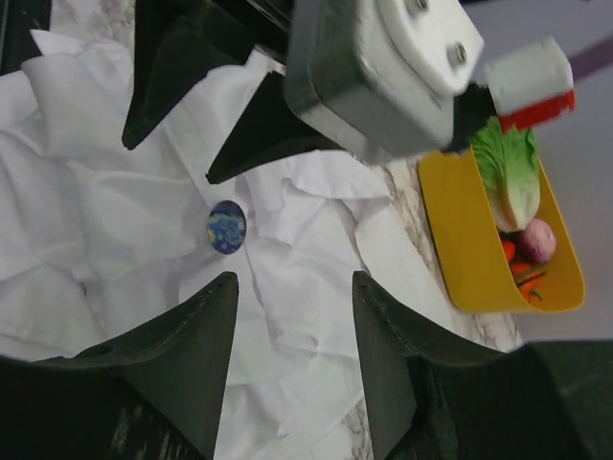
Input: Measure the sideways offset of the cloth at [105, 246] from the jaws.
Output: left by 14.0 centimeters
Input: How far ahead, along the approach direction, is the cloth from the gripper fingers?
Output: about 8.6 centimeters
